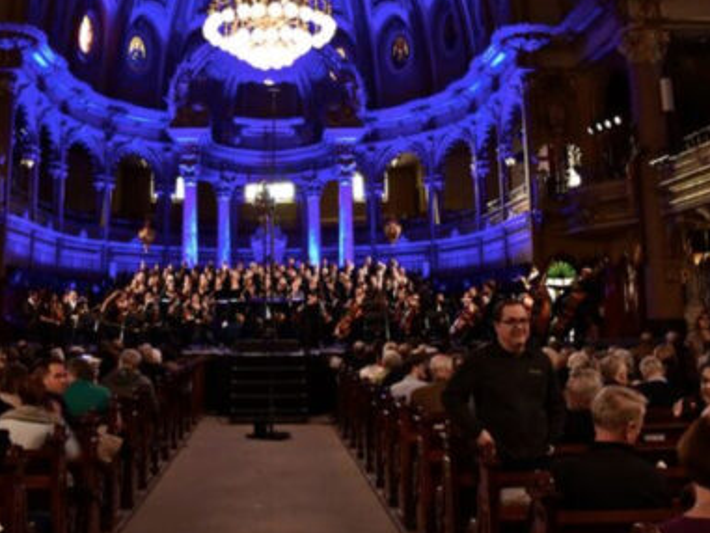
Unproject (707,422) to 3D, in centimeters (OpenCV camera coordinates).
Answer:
(123, 54, 273)

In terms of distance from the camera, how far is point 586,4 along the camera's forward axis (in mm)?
19763

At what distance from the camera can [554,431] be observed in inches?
179

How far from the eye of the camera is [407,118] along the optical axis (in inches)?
1107

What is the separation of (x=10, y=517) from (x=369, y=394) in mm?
6041

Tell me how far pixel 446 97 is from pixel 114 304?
14032 millimetres

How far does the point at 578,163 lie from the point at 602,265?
165 inches

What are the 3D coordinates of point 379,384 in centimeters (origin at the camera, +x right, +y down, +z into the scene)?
(28, 146, 916)

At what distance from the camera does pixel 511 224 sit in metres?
22.8

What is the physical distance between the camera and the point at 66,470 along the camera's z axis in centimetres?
492

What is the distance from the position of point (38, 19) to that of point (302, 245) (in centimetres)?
1348

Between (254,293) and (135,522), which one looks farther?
(254,293)

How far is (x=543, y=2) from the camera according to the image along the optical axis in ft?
71.1

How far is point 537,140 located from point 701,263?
544 cm

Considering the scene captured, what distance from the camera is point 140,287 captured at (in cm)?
1784

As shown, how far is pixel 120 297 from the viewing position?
700 inches

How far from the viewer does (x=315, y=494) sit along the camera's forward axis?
25.4ft

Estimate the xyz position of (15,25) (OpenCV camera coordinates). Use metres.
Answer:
(-9.22, -6.57, 19.05)

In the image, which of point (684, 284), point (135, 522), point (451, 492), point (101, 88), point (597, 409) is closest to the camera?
point (597, 409)

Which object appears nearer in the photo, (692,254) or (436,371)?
(436,371)

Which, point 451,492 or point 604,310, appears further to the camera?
point 604,310

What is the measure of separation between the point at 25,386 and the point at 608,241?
61.0ft

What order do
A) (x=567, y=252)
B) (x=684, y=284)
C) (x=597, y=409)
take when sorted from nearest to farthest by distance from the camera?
(x=597, y=409) < (x=684, y=284) < (x=567, y=252)
